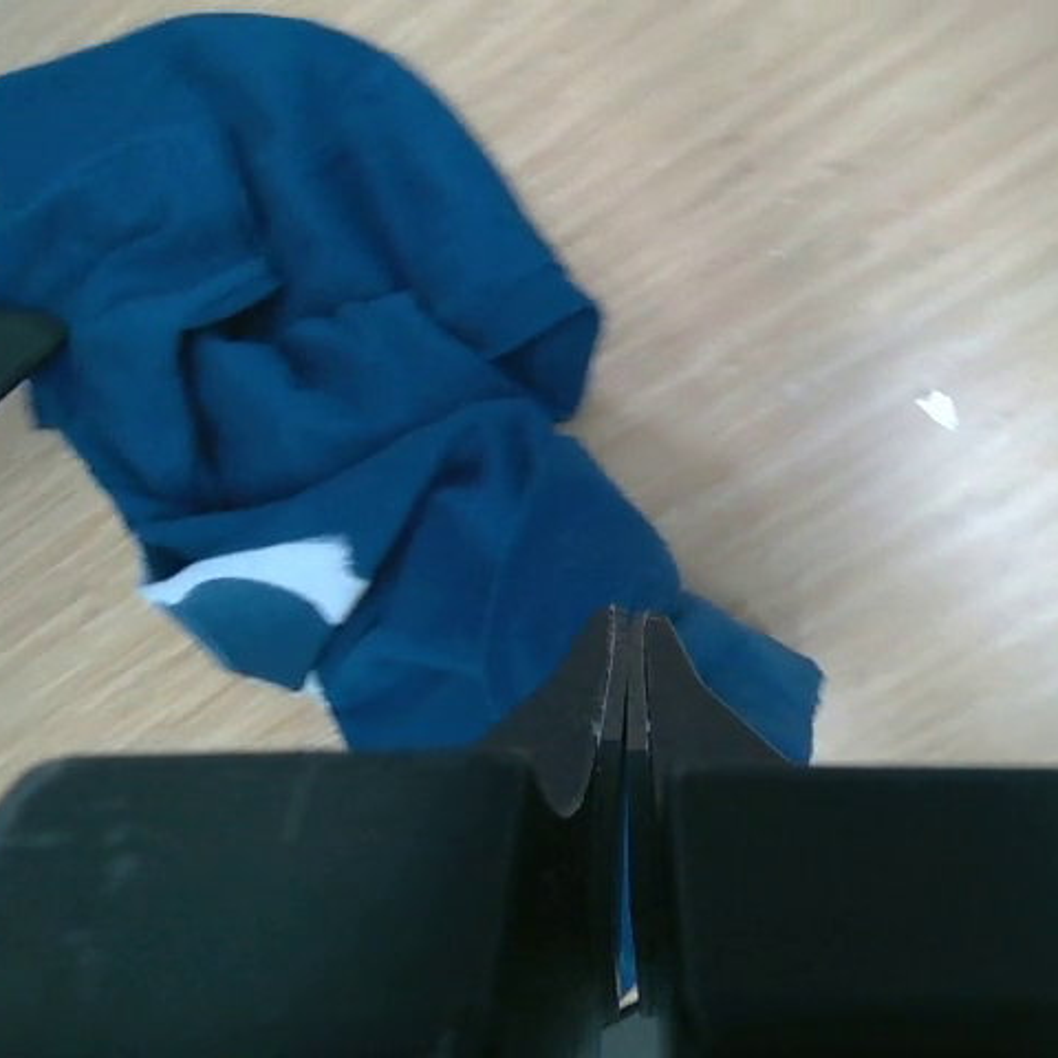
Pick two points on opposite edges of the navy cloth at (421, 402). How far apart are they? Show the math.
True size ≈ 20.7 cm
Opposite edges: (146, 573), (586, 300)
Apparent size = √((586 − 146)² + (573 − 300)²) = 518 px
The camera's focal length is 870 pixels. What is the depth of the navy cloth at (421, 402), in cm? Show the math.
Distance = focal length × true size / apparent size = 870 × 20.7 / 518 = 34.8 cm
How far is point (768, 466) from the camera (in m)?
0.352
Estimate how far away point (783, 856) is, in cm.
3.2
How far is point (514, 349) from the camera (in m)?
0.353
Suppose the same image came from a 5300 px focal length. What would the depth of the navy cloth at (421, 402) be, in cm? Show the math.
Distance = focal length × true size / apparent size = 5300 × 20.7 / 518 = 211.8 cm
